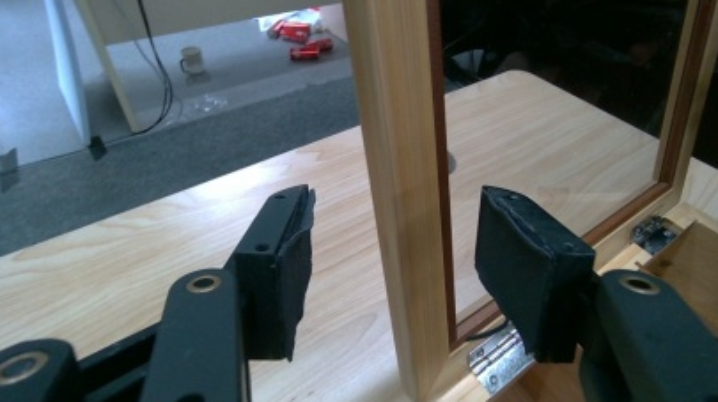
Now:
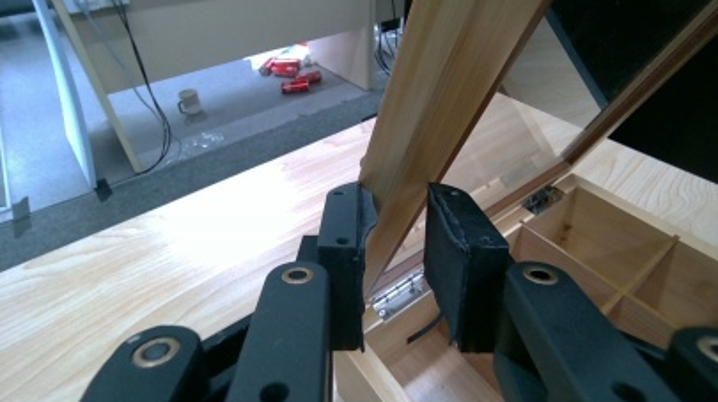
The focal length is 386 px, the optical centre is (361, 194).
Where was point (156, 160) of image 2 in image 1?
[155, 120]
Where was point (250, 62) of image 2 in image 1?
[258, 23]
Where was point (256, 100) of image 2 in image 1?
[262, 64]
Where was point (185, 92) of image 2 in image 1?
[188, 50]
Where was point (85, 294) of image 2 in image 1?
[89, 300]
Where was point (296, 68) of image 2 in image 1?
[307, 33]
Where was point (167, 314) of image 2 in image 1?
hidden
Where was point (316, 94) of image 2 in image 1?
[326, 63]
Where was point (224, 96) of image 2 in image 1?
[229, 57]
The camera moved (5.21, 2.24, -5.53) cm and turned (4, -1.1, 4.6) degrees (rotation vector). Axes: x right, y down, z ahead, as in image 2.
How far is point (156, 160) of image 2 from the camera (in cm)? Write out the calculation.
Match in image 1: (155, 120)
Lens distortion: small
Without the rotation = (155, 120) rotated by (-4, 1.1, -4.6) degrees = (162, 164)
Parallax in x = 162 - 156 = 6 px, too small to triangulate
Depth by eye: about 157.8 cm
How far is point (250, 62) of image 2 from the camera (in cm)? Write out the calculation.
Match in image 1: (258, 23)
Lens distortion: small
Without the rotation = (258, 23) rotated by (-4, 1.1, -4.6) degrees = (257, 63)
Parallax in x = 257 - 250 = 7 px, too small to triangulate
Depth by eye: about 238.2 cm
